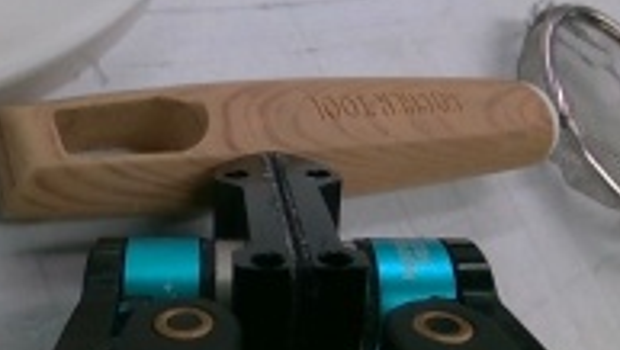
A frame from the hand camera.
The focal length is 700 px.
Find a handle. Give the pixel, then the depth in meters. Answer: <326, 123>, 0.105 metres
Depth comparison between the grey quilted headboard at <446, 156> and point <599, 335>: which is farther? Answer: No grey quilted headboard in view.
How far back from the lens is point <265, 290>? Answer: Around 0.072 metres.
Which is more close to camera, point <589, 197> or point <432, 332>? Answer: Point <432, 332>.
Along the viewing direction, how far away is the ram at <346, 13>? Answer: No ram in view.
